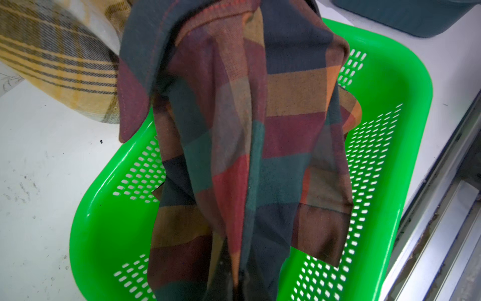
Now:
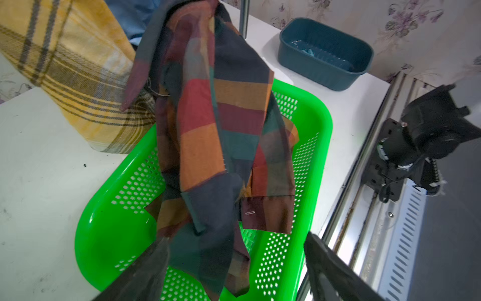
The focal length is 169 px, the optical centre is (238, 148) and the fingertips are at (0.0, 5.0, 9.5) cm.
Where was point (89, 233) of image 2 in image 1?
[86, 231]
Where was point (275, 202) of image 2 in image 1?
[320, 216]
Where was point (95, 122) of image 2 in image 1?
[67, 88]
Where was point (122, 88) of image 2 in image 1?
[91, 35]
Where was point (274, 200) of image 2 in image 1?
[317, 212]
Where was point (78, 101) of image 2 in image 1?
[21, 56]
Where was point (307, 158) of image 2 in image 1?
[377, 148]
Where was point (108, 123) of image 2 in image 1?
[87, 90]
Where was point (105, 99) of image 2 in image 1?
[66, 54]
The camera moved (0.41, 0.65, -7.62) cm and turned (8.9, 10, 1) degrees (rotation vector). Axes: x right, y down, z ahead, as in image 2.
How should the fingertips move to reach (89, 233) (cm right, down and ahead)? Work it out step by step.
Same point in image 1: (86, 231)
Lens distortion: small
Corrected for the turn = (86, 231) rotated by (-8.9, -10, -1) degrees = (0, 295)
Shift in x = 0 - 89 = -89 px
Pixels from centre = 0 - 238 = -238 px
Depth = (focal length * move right - pixels from centre * move ahead) / shift = (169 * 0.41 - (-238) * (-7.62)) / (-89) = (69.29 - 1813.56) / (-89) = -1744.27 / (-89) = 19.6 cm
Right of the camera ≈ -17.3 cm
Down from the camera ≈ 9.3 cm
Offset = (right, down, depth) - fingertips = (-17.3, 9.3, 19.6) - (0.0, 5.0, 9.5) = (-17.3, 4.3, 10.1) cm
Between the fingers? no
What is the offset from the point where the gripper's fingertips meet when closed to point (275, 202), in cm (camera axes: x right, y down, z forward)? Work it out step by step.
Same point in image 1: (320, 216)
Lens distortion: small
Corrected for the turn = (320, 216) rotated by (-8.9, -10, -1) degrees = (292, 241)
Shift in y = 241 - 202 = 39 px
Pixels from centre = 241 - 148 = 93 px
Depth = (focal length * move down - pixels from centre * move ahead) / shift = (169 * 0.65 - 93 * (-7.62)) / 39 = (109.85 - (-708.66)) / 39 = 818.51 / 39 = 21.0 cm
Right of the camera ≈ 4.7 cm
Down from the camera ≈ 6.2 cm
Offset = (right, down, depth) - fingertips = (4.7, 6.2, 21.0) - (0.0, 5.0, 9.5) = (4.7, 1.2, 11.5) cm
Between the fingers? no
